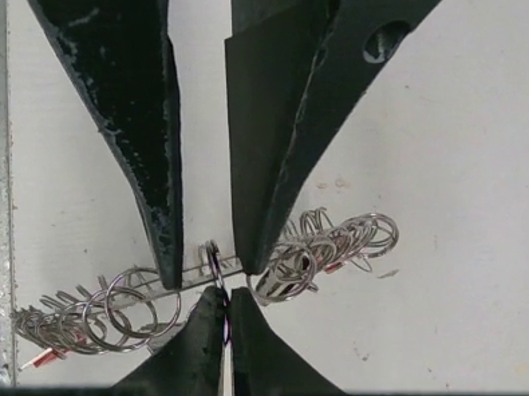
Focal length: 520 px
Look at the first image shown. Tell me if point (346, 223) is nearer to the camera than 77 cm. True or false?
True.
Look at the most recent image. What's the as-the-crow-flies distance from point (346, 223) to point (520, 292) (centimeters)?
About 14 cm.
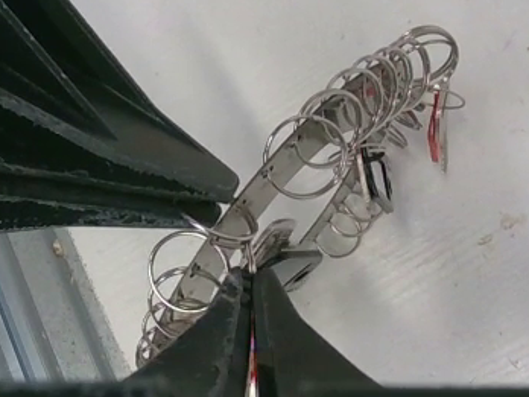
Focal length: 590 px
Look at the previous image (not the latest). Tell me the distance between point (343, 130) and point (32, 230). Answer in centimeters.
About 20 cm.
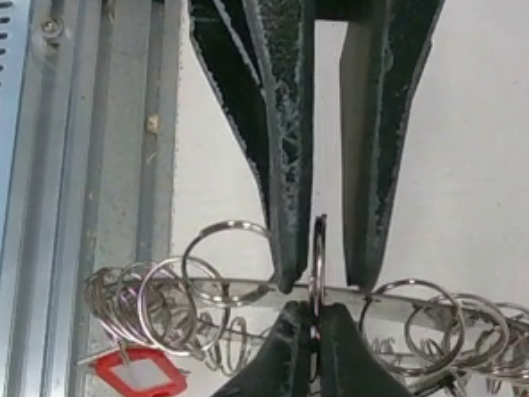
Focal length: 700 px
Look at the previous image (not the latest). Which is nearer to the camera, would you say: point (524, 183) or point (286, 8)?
Point (524, 183).
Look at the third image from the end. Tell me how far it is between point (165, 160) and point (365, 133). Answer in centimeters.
About 27 cm.
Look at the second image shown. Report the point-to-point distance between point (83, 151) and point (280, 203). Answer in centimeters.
About 19 cm.
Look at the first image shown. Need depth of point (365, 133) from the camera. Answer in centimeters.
About 35 cm.
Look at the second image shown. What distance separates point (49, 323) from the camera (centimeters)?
About 33 cm.
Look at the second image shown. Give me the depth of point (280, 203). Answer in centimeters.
About 30 cm.
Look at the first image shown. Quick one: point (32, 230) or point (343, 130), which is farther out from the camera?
Point (343, 130).
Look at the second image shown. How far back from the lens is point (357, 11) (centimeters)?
About 30 cm.
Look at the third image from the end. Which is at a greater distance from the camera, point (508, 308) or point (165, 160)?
Point (508, 308).
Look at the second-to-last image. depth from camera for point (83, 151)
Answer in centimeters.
About 12 cm.
